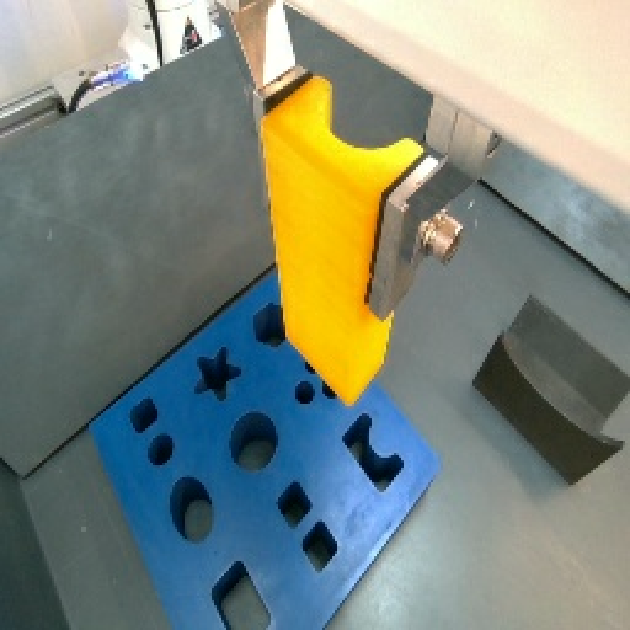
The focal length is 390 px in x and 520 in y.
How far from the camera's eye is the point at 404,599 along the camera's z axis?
13.21 inches

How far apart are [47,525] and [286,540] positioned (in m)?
0.23

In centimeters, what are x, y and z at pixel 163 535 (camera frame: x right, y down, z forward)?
(-11.6, 13.2, 30.9)

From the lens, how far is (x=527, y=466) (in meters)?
0.39

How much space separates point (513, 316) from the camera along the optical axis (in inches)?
18.78

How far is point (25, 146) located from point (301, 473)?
1.082 feet

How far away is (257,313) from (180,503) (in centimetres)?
15.6

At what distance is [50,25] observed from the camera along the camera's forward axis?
69.0cm

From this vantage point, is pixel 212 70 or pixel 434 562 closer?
pixel 434 562

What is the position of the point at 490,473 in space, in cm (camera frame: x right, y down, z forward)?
(18.6, 11.9, 38.7)

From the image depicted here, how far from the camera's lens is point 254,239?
0.48 metres

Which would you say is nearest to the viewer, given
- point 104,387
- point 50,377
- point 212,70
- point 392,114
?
point 50,377

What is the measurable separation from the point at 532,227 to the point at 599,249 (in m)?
0.09

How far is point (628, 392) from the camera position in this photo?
0.40 metres

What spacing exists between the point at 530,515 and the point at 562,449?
0.190 ft

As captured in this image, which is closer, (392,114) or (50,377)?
(50,377)

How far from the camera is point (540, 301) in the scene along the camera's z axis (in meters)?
0.44

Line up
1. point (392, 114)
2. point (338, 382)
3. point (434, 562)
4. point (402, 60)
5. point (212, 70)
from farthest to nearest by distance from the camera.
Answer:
point (392, 114) → point (212, 70) → point (434, 562) → point (338, 382) → point (402, 60)

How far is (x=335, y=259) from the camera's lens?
0.13 metres

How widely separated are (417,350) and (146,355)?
307mm

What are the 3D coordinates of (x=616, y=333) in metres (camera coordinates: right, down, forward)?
(0.379, 0.014, 0.468)

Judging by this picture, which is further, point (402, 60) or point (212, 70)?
point (212, 70)

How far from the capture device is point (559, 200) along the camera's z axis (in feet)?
1.87
